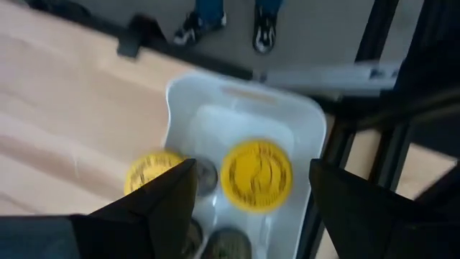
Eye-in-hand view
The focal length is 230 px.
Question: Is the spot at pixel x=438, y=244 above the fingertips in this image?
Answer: no

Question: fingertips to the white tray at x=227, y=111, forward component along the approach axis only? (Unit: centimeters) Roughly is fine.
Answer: 17

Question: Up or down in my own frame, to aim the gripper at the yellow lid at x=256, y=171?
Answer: down

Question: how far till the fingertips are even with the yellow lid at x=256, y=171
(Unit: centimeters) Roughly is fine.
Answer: 4

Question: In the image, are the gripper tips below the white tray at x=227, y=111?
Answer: yes

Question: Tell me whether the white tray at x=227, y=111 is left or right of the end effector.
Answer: left

